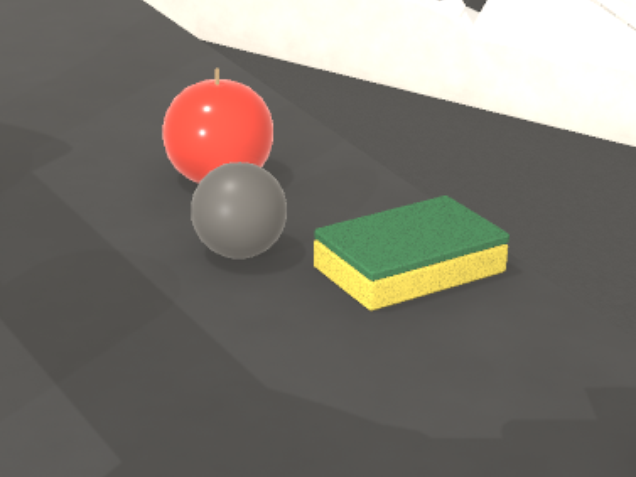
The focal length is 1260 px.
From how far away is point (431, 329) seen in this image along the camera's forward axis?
2.245ft

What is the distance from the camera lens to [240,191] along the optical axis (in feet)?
2.359

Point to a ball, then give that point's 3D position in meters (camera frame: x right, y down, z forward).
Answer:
[238,209], at (-0.045, -0.016, 0.717)

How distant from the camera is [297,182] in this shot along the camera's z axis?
2.788 feet

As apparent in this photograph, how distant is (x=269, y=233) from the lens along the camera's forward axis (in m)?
0.729

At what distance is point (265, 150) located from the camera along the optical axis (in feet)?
2.705

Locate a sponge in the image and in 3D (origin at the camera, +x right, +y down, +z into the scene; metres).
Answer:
(410, 251), at (0.051, 0.008, 0.709)
